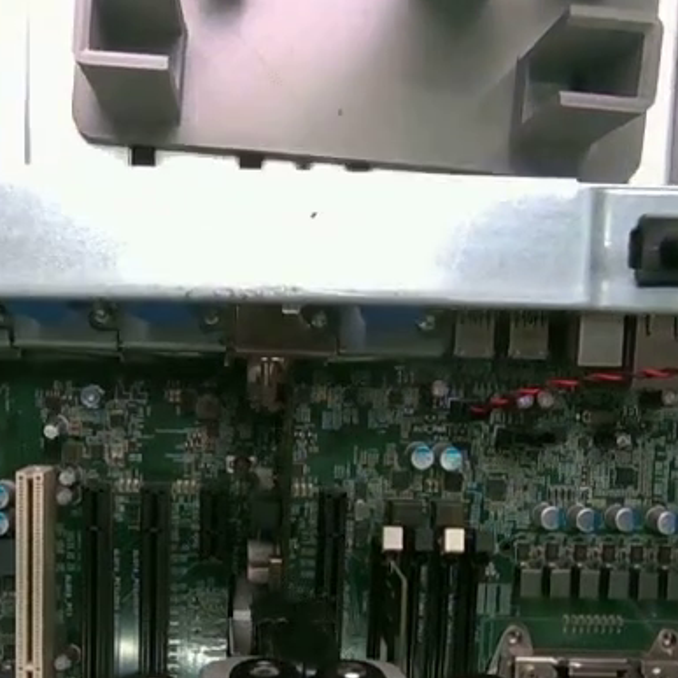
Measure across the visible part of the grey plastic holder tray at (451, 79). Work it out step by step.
Physical size ≈ 19.1 cm
Opposite edges: (76, 84), (654, 84)
Size in pixels = 654 − 76 = 578 px
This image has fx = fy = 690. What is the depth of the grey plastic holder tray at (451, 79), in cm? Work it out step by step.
Distance = focal length × physical size / size in pixels = 690 × 19.1 / 578 = 22.8 cm
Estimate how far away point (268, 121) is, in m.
0.25
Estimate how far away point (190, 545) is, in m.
0.24
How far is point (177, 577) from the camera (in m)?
0.24
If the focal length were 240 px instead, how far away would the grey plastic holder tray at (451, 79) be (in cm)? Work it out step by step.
Distance = focal length × physical size / size in pixels = 240 × 19.1 / 578 = 7.9 cm
